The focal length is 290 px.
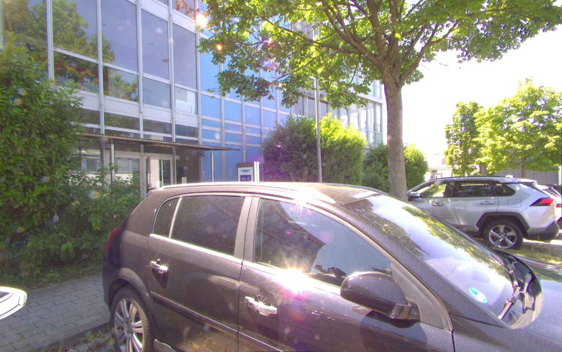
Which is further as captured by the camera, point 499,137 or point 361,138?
point 499,137

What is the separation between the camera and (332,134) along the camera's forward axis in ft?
37.8

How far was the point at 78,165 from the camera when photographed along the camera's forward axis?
542cm

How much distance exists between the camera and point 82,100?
5.16 m

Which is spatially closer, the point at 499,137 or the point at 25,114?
the point at 25,114

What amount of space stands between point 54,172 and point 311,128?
838 centimetres

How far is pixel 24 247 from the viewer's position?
7.47 metres

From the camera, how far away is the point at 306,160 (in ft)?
34.7

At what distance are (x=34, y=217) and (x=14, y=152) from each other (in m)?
1.08

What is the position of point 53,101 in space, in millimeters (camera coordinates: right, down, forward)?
(-3420, -1143, 4311)

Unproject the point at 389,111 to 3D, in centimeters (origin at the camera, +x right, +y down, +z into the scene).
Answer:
(196, -121, 520)

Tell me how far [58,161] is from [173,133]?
5974 millimetres

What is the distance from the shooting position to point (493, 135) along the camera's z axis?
22.4 metres

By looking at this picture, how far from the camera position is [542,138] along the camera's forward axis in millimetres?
21682

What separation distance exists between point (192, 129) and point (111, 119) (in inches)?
115

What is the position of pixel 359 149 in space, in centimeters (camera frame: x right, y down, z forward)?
(329, -128, 1216)

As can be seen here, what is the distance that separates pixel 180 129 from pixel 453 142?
23814 mm

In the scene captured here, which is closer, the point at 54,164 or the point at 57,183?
the point at 57,183

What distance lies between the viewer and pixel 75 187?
520 centimetres

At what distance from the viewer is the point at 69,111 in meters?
4.94

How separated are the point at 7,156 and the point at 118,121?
6.77m

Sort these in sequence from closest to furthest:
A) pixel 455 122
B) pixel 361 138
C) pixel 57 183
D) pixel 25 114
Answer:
1. pixel 25 114
2. pixel 57 183
3. pixel 361 138
4. pixel 455 122

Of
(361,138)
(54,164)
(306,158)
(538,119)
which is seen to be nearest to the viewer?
(54,164)
